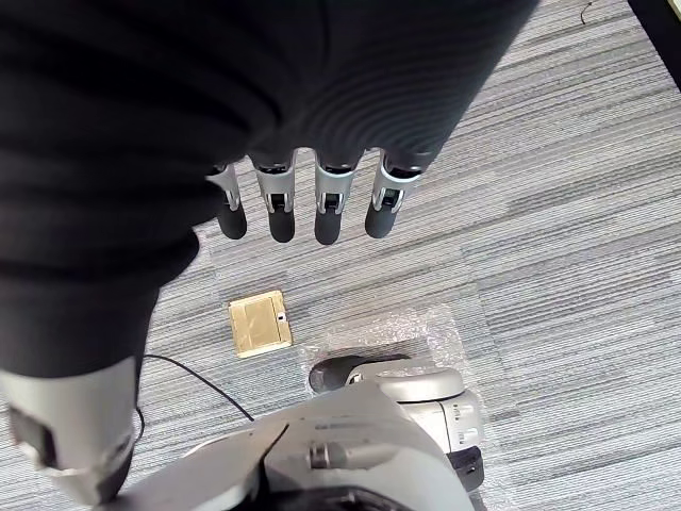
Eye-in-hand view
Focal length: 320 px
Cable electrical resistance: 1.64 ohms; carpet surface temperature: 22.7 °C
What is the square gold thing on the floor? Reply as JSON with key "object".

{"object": "floor plate"}

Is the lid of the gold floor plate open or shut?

Shut

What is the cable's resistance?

The cable's resistance is 1.64 ohms.

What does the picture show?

A black robotic hand with silver and black fingers is seen above a grey striped carpet, with a gold floor plate, a dark cable and white robot parts below.

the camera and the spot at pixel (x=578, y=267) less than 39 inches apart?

Yes.

